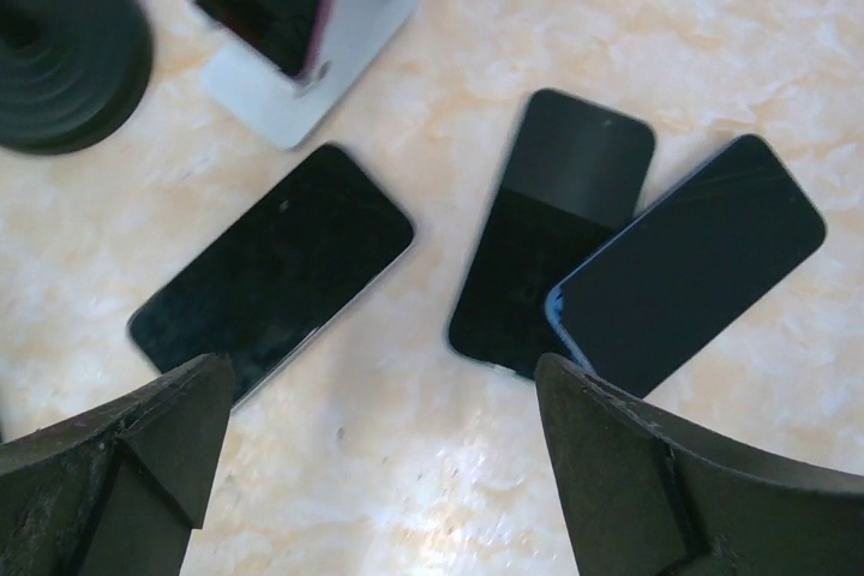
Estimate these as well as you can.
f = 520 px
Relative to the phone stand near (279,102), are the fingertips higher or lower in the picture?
lower
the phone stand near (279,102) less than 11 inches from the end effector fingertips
yes
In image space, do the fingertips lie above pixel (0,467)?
yes
